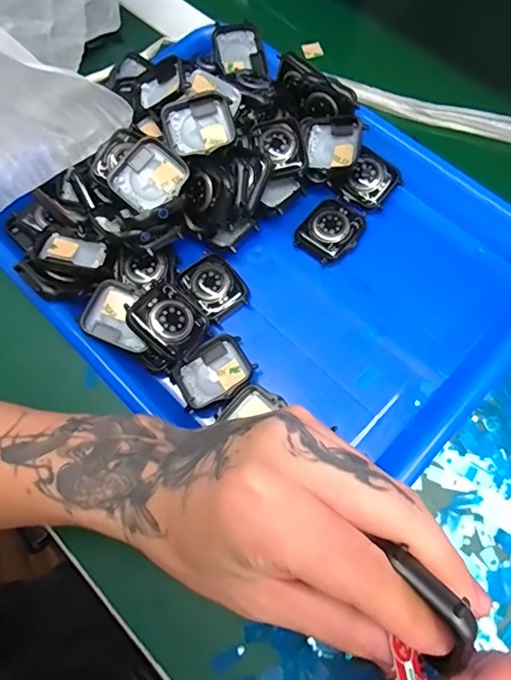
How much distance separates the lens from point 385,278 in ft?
1.02

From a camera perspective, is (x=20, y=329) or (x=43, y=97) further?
(x=20, y=329)

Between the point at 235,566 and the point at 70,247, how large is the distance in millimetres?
236

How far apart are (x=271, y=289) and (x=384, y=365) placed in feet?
0.29

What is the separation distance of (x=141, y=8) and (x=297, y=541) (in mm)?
439

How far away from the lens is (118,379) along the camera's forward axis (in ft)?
1.01

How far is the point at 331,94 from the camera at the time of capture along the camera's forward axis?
1.023 feet

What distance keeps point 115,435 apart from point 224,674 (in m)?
0.14

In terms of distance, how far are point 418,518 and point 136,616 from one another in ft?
0.60

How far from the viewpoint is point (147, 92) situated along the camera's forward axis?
1.116 ft

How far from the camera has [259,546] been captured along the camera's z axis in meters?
0.15

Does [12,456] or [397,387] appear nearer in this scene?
[12,456]

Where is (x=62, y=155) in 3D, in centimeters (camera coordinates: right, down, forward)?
(-12.1, -11.7, 30.6)

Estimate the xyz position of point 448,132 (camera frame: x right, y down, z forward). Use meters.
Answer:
(0.151, -0.163, 0.356)

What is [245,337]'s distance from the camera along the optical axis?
31.1cm

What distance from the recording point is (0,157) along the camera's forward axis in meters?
0.30

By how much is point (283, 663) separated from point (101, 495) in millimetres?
139

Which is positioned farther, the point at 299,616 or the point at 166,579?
the point at 166,579

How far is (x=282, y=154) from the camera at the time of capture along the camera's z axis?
308 mm

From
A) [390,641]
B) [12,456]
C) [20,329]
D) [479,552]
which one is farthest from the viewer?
[20,329]

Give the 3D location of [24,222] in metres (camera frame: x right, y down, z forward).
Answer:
(-0.150, -0.078, 0.323)

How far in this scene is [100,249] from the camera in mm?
322

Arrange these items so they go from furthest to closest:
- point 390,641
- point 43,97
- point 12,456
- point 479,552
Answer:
point 43,97 > point 479,552 > point 12,456 > point 390,641
